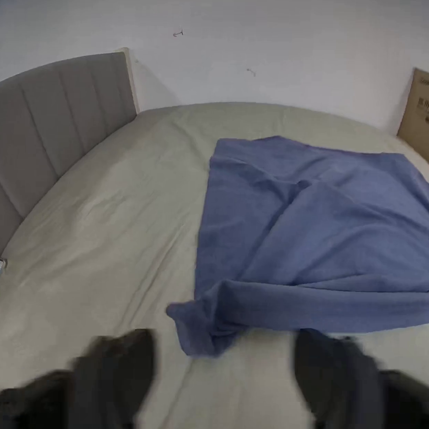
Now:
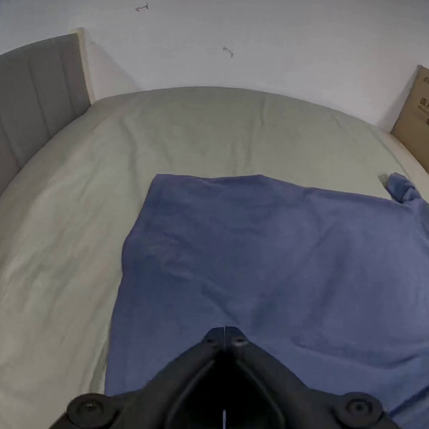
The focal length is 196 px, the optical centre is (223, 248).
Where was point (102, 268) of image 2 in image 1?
[182, 191]
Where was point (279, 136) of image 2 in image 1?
[295, 133]
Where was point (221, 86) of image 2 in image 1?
[247, 101]
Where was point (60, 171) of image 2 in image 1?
[130, 150]
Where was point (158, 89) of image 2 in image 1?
[195, 102]
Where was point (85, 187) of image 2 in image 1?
[159, 157]
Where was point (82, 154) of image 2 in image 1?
[147, 141]
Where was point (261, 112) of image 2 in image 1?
[281, 118]
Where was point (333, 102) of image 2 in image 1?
[342, 110]
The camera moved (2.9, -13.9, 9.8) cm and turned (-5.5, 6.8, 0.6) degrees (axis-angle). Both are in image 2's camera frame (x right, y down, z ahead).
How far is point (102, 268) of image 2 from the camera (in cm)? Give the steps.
Match in image 1: (182, 191)
Lens distortion: too large to triangulate
Depth ~ 18.4 cm
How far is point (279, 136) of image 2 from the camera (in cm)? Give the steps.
Match in image 1: (295, 133)
Lens distortion: too large to triangulate
Depth ~ 37.0 cm
